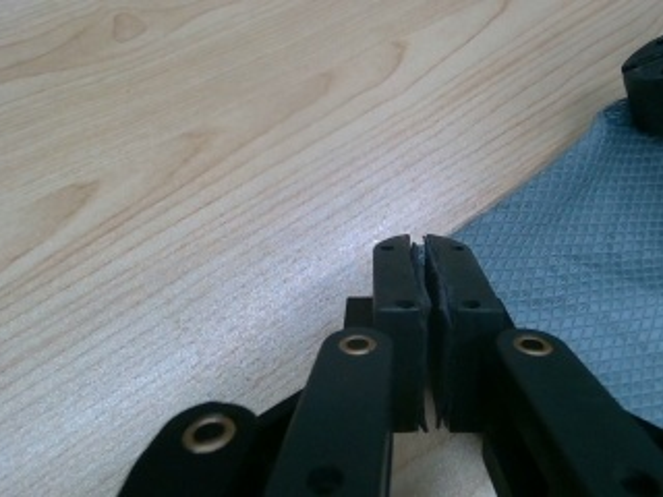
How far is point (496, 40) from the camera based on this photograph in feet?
0.571

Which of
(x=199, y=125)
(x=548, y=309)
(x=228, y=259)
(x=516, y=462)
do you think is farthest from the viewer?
(x=199, y=125)

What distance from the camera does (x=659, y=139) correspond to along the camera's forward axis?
0.130 m

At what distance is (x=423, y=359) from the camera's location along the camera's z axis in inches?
2.97

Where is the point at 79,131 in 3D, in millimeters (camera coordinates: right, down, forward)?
(-76, -35, 143)

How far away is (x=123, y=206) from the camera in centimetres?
13.1

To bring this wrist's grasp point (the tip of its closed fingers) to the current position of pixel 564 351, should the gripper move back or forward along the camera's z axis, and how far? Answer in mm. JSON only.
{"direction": "back", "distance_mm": 46}

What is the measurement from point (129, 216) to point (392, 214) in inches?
2.90

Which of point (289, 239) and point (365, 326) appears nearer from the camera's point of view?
point (365, 326)

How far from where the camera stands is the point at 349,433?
0.054 m

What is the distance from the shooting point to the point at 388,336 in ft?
0.238

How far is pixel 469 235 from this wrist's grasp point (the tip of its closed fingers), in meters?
0.019

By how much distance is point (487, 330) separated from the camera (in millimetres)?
74

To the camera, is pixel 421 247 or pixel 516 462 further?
pixel 421 247

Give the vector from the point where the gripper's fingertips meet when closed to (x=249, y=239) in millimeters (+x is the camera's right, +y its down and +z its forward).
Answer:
(-43, -10, 15)

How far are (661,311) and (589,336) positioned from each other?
24 mm

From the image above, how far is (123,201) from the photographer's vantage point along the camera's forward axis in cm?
13.2

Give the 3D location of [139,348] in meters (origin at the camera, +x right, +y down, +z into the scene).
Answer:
(-0.046, 0.024, 0.112)

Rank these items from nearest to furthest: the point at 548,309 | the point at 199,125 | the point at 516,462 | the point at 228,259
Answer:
the point at 516,462
the point at 548,309
the point at 228,259
the point at 199,125

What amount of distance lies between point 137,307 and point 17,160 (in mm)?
61

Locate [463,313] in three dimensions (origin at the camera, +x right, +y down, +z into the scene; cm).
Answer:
(2.2, 1.1, 7.3)

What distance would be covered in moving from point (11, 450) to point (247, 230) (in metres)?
0.070

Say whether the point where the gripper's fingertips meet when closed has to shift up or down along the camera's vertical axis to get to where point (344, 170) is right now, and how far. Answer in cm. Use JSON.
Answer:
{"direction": "up", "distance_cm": 3.2}

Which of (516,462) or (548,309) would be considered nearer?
(516,462)

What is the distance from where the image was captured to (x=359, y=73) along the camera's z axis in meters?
0.161

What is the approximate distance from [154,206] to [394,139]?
7.6 centimetres

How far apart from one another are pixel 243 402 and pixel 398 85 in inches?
4.57
